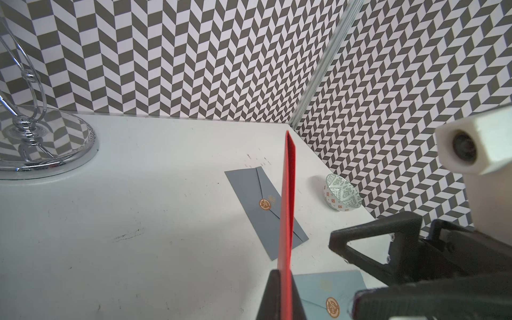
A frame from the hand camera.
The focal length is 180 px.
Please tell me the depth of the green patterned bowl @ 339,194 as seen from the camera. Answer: 21.1 inches
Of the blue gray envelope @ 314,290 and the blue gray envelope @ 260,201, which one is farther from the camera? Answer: The blue gray envelope @ 260,201
